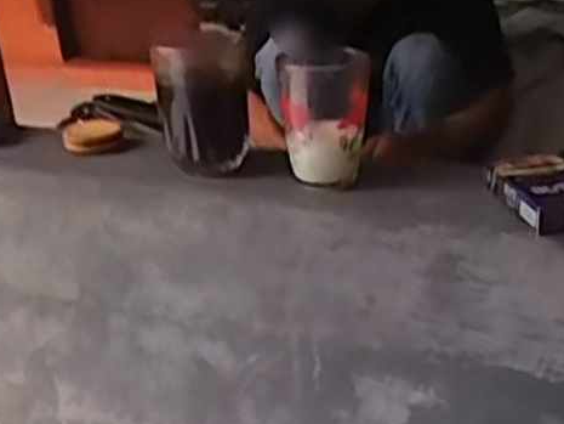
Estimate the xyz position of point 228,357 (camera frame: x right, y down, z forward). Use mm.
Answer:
(-42, 115, 729)

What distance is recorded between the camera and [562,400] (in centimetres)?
61.7

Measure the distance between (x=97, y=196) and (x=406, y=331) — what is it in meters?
0.261

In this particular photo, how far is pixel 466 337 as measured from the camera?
62.7 cm

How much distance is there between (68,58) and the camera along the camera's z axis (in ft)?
9.304

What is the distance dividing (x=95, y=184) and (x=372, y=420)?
28.1 cm

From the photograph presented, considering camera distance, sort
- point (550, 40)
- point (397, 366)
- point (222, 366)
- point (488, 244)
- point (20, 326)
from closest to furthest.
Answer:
point (488, 244) < point (397, 366) < point (222, 366) < point (20, 326) < point (550, 40)

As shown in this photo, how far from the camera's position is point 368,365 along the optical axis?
0.675 m

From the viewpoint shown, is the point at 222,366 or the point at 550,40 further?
the point at 550,40

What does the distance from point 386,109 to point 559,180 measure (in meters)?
1.002

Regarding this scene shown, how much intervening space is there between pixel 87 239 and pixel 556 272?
1.197 ft

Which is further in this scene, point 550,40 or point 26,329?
point 550,40

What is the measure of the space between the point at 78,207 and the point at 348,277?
0.740 ft

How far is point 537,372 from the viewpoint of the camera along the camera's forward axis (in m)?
0.617

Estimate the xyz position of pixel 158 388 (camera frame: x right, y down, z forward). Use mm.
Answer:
(-101, 146, 771)

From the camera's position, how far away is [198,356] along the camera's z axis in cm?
74.1

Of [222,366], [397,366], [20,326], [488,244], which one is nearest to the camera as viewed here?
[488,244]

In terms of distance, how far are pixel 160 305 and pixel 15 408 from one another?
21.3 cm

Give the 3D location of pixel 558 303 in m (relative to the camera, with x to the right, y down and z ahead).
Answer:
(0.182, 0.060, 0.585)

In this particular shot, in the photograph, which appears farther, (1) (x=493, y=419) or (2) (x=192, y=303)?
(2) (x=192, y=303)

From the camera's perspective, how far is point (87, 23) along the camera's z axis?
271.4 centimetres

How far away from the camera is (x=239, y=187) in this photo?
2.251 ft

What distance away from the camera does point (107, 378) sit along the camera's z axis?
788 mm
